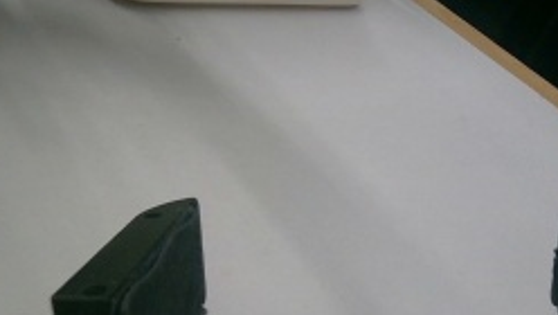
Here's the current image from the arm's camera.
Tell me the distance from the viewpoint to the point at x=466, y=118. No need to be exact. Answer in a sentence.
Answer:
In camera coordinates, the point at x=466, y=118 has a depth of 362 millimetres.
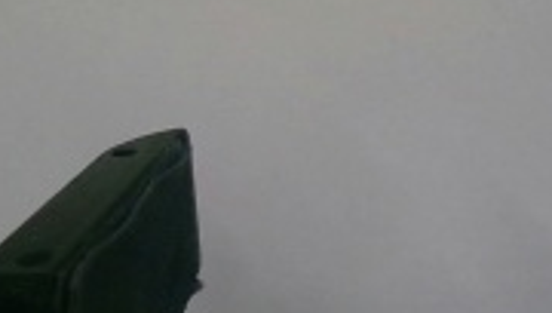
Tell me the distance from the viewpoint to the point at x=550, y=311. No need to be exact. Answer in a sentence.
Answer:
In camera coordinates, the point at x=550, y=311 has a depth of 144 millimetres.
